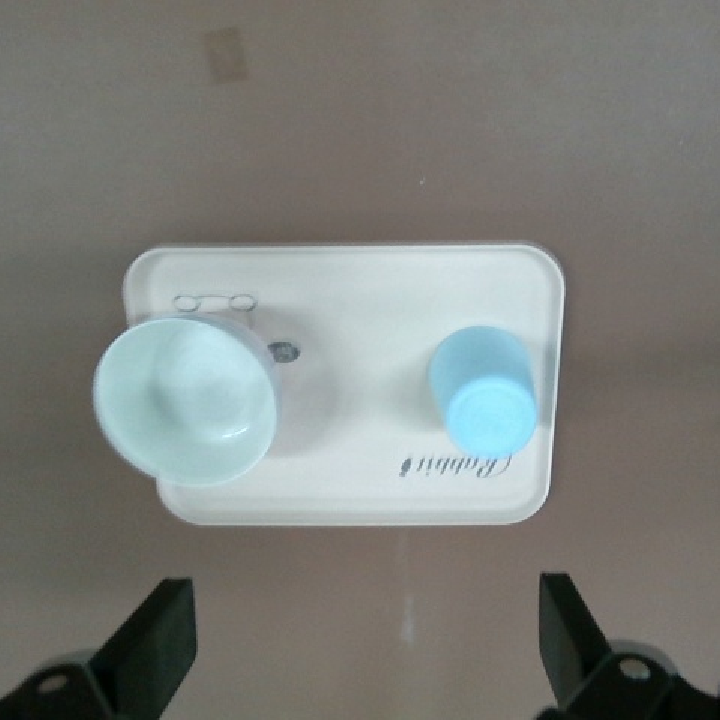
| the light blue cup at (x=480, y=375) depth | 34.6 cm |
| the light blue cup at (x=480, y=375) height off gripper centerline, wrist view | 4.1 cm up |
| the light blue cup at (x=480, y=375) left/right from fingers | 5.4 cm to the right |
